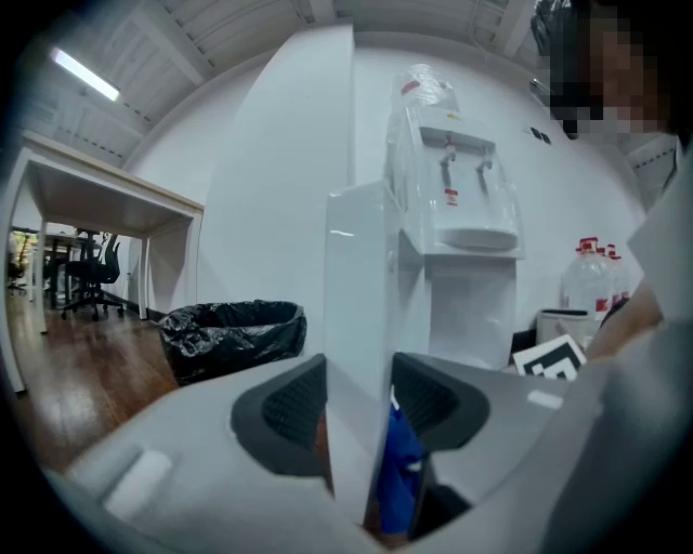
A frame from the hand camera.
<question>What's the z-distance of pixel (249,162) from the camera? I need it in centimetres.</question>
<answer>Estimated at 44.0 centimetres.</answer>
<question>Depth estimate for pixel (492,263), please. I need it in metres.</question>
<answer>Depth: 0.323 metres.</answer>
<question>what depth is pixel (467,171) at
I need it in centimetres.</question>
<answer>Maybe 33.4 centimetres.</answer>
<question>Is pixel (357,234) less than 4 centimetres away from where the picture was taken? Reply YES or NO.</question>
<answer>NO</answer>
